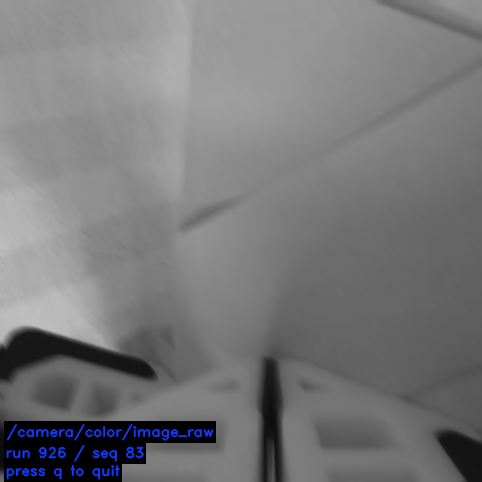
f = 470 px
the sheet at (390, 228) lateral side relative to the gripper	right
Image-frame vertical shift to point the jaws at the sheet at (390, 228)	up
